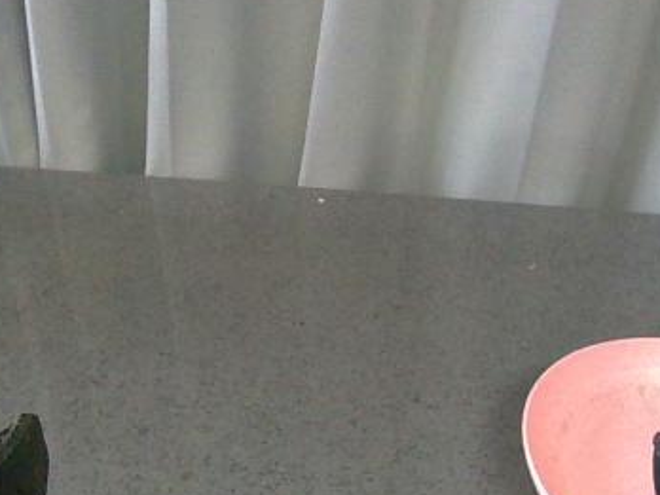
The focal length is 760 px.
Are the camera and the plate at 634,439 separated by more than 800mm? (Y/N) N.
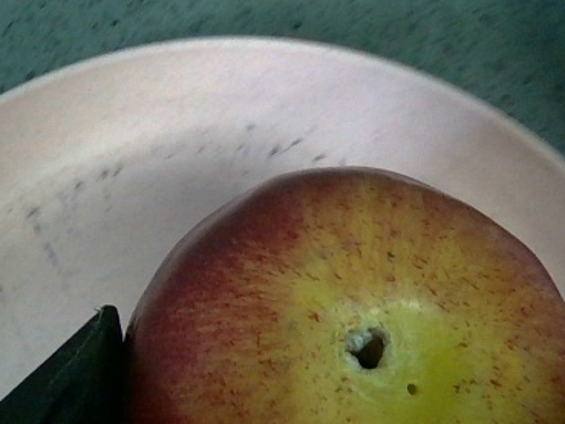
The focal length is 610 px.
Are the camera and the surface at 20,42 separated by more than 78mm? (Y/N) Y.
